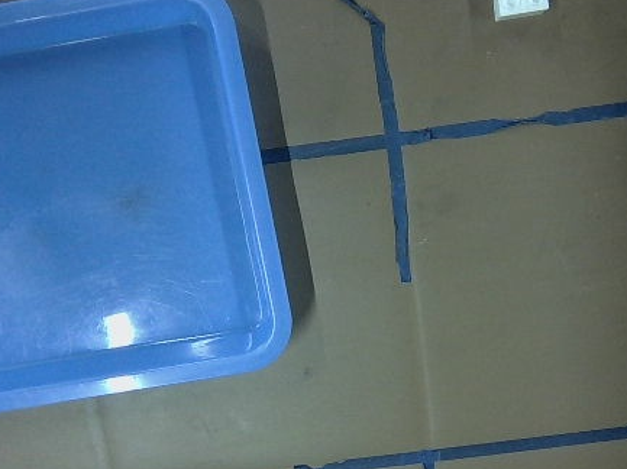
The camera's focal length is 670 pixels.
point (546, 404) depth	48.6 centimetres
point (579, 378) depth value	48.1 centimetres
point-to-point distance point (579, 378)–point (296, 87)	29.4 centimetres
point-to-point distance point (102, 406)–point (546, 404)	33.4 centimetres
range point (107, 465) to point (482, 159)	36.3 centimetres
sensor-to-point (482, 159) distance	46.5 centimetres
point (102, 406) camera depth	51.7 centimetres
